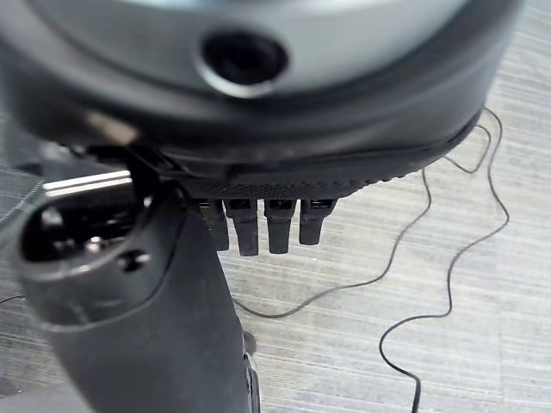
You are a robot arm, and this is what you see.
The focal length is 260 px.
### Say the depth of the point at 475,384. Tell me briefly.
Looks like 587 millimetres.

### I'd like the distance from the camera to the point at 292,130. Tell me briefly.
Roughly 58 millimetres from the viewpoint.

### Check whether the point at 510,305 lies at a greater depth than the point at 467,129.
yes

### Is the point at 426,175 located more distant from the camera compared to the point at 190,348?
yes

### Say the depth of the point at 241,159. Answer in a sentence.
It's 63 millimetres away.

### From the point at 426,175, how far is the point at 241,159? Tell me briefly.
roughly 807 millimetres

